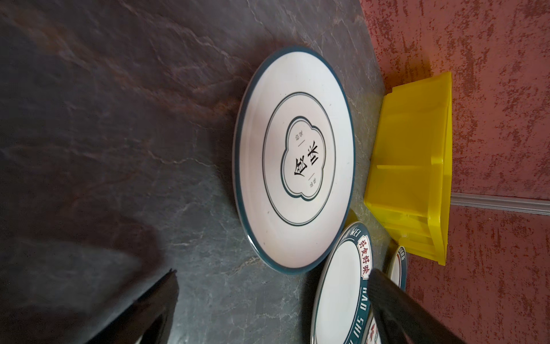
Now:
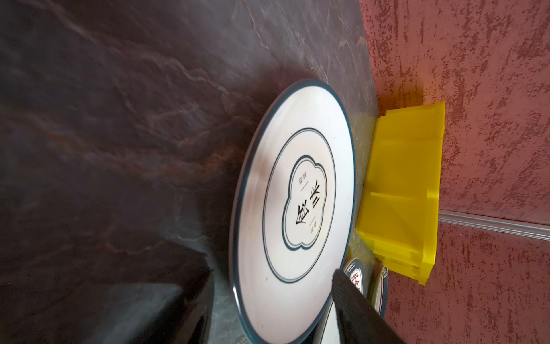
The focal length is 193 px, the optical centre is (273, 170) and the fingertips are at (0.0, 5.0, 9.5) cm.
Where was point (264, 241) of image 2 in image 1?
[265, 181]
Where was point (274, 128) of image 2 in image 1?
[266, 85]
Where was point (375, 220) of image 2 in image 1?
[382, 191]
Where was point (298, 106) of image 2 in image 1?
[289, 70]
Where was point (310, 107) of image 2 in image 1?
[302, 72]
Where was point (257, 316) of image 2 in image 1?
[261, 236]
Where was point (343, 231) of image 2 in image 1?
[344, 193]
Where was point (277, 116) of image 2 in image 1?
[266, 75]
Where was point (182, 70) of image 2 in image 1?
[194, 37]
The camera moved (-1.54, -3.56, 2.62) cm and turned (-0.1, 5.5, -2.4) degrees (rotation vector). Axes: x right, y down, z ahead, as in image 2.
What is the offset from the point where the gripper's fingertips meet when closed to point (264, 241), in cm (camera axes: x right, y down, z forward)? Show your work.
Same point in image 1: (265, 181)
Lens distortion: small
With the camera's turn undone = (265, 181) rotated by (0.1, -5.5, 2.4) degrees = (246, 180)
Parallax in y = 180 - 241 = -61 px
Pixels from centre = 180 - 170 = 10 px
Depth = (focal length · move down - pixels from centre · move ahead) / parallax = (193 · (-3.56) - 10 · 2.62) / (-61) = (-687.08 - 26.2) / (-61) = -713.28 / (-61) = 11.7 cm
Right of the camera ≈ -0.5 cm
Down from the camera ≈ 4.0 cm
From the fingertips = (right, down, depth) - fingertips = (-0.5, 4.0, 11.7) - (0.0, 5.0, 9.5) = (-0.5, -1.0, 2.2) cm
Would the fingertips close on that exact spot? no
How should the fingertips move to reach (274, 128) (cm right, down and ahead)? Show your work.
Same point in image 1: (266, 85)
Lens distortion: small, but non-square pixels can throw off triangulation
Depth by eye ≈ 11.1 cm
Right of the camera = (x - centre x) · depth / focal length = (274 - 273) · 11.1 / 193 = 0.1 cm
Down from the camera = (y - centre y) · depth / focal length = (128 - 170) · 11.1 / 193 = -2.4 cm
From the fingertips = (right, down, depth) - fingertips = (0.1, -2.4, 11.1) - (0.0, 5.0, 9.5) = (0.1, -7.4, 1.6) cm
Would the fingertips close on that exact spot? no
